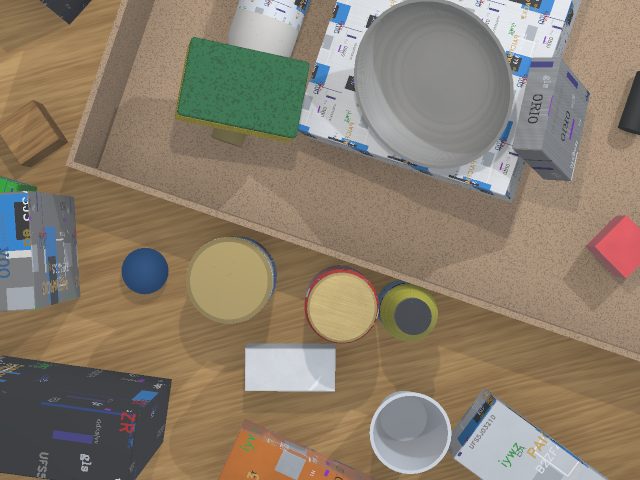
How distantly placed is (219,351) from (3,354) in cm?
20.2

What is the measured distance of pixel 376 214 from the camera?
1.175 metres

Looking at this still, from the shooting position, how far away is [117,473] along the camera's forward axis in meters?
0.959

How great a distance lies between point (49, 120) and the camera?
3.775 feet

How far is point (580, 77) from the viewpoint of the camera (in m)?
1.174

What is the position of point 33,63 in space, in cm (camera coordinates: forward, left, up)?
(117.7, 26.8, 16.5)

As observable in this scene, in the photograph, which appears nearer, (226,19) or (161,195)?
(161,195)

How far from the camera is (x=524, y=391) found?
1180mm

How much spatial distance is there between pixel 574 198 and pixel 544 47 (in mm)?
170

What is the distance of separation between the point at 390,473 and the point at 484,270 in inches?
8.24

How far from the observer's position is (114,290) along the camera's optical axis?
1179 mm

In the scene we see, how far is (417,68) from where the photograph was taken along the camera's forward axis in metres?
1.077

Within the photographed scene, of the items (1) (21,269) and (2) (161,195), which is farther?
(2) (161,195)

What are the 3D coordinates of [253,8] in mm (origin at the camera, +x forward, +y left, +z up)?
(1117, 59, 205)

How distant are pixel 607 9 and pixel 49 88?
20.68 inches

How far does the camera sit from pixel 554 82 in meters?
1.051
